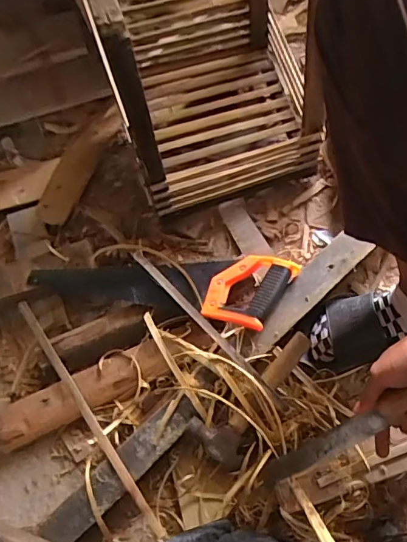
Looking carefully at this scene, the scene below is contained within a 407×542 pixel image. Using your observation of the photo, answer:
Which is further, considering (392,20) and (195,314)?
(195,314)

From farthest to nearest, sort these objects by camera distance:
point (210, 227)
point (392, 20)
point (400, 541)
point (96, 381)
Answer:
point (210, 227) → point (96, 381) → point (400, 541) → point (392, 20)

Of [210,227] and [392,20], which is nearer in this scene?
[392,20]

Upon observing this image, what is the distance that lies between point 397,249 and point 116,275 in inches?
17.81

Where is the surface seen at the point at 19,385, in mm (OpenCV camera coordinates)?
(-288, 200, 816)

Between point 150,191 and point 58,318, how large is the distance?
0.27m

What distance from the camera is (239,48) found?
0.97 meters

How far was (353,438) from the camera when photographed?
1.578 ft

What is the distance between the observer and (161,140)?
3.010 feet

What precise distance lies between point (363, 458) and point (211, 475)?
0.743ft

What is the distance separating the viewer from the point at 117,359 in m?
0.76

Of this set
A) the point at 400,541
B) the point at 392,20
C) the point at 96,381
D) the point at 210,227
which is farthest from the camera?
the point at 210,227

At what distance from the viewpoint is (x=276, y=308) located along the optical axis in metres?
0.71

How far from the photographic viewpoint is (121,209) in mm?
983

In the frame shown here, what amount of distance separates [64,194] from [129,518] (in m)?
0.58

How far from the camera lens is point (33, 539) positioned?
2.049 ft

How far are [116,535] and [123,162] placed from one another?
0.67m

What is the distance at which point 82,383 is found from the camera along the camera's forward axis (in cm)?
76.3

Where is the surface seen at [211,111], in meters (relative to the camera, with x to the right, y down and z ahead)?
(0.030, -0.275, 0.939)

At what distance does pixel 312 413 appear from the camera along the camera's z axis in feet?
2.08

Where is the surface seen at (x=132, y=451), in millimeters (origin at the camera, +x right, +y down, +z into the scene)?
(-99, 268, 671)

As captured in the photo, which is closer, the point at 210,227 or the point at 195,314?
the point at 195,314

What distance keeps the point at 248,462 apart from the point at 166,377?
19.5cm
